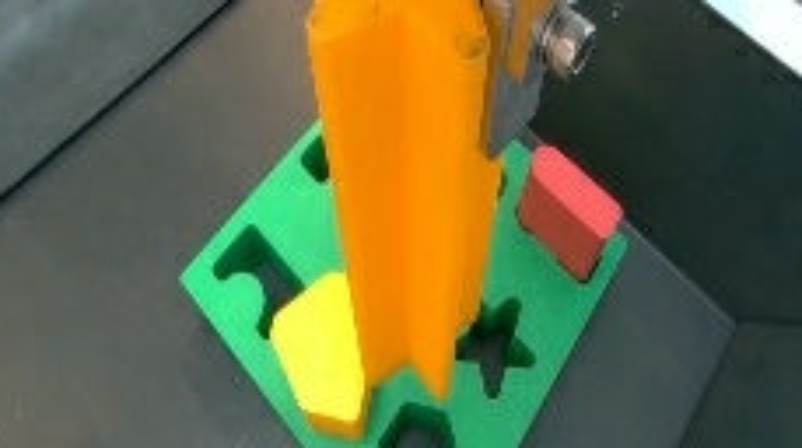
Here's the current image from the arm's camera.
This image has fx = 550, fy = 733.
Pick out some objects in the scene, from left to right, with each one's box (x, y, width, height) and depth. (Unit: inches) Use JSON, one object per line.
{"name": "yellow block", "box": [270, 273, 101, 168], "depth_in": 12.4}
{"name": "red block", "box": [518, 147, 105, 137], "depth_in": 14.1}

